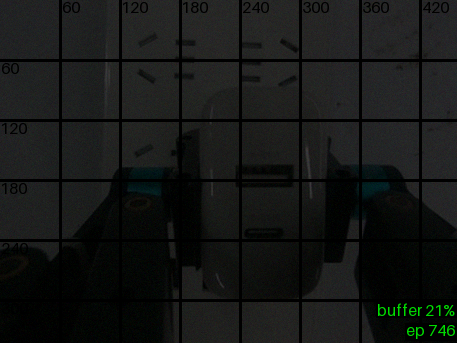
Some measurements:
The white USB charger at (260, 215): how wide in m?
~0.035 m.

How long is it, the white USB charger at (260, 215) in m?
~0.061 m.

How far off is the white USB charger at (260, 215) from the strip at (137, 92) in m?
~0.068 m.

